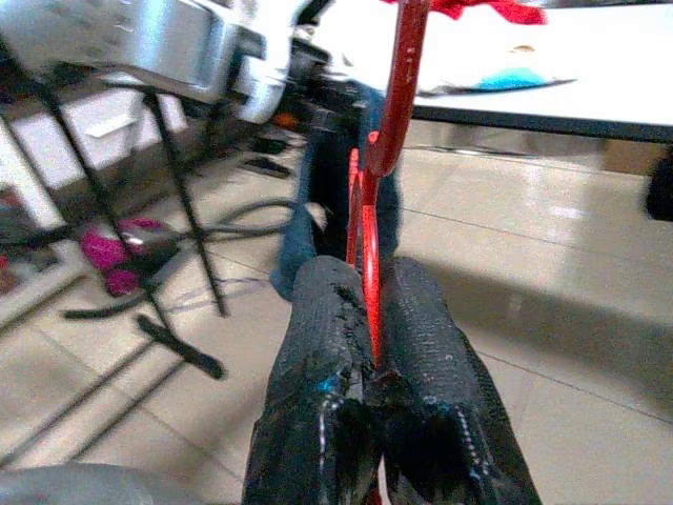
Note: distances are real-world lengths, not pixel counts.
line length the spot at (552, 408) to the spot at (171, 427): 84 cm
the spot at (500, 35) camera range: 58 cm
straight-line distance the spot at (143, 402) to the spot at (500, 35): 106 cm
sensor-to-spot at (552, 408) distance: 90 cm
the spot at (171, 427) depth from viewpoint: 96 cm
